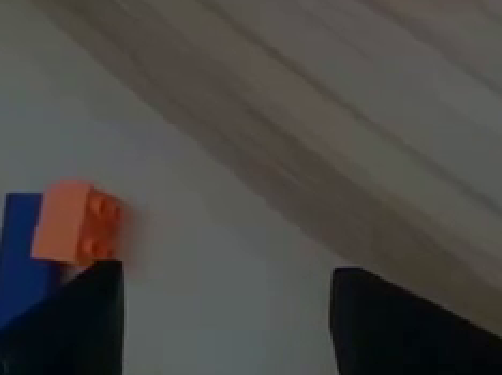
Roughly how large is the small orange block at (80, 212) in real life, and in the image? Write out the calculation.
Real size ≈ 3.1 cm
Edge pixels: (73, 262), (85, 184)
Apparent size = √((85 - 73)² + (262 - 184)²) = 79 px
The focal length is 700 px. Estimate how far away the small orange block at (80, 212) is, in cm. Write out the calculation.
Depth = focal length × real size / apparent size = 700 × 3.1 / 79 = 27.5 cm
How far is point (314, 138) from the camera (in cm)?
28.3
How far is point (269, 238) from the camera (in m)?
0.28
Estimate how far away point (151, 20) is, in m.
0.32
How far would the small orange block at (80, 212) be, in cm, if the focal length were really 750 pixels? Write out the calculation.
Depth = focal length × real size / apparent size = 750 × 3.1 / 79 = 29.4 cm
